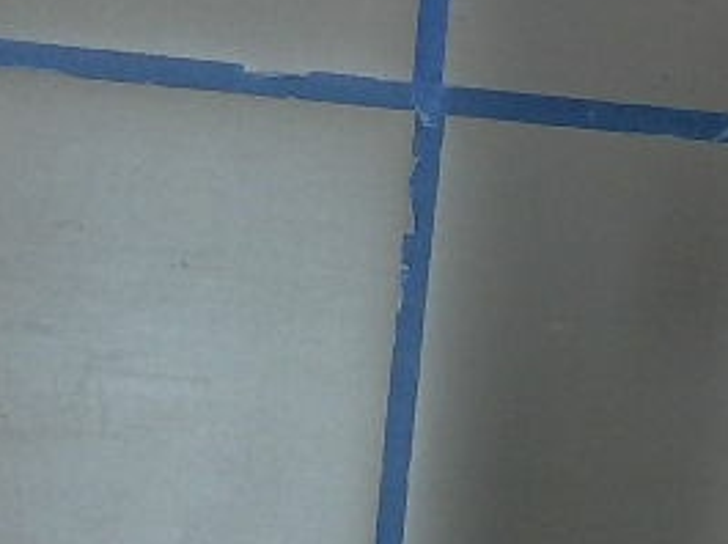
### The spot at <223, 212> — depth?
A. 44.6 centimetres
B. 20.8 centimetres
A

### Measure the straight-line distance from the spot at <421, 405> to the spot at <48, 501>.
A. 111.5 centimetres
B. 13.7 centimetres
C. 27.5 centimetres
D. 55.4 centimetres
B

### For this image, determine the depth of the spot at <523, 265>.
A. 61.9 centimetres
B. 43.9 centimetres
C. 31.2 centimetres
B

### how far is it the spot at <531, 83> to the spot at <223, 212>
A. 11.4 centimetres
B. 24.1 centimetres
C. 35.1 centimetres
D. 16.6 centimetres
A

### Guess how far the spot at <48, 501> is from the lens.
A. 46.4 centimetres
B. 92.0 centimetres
A

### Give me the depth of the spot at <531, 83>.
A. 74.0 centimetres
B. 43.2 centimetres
B

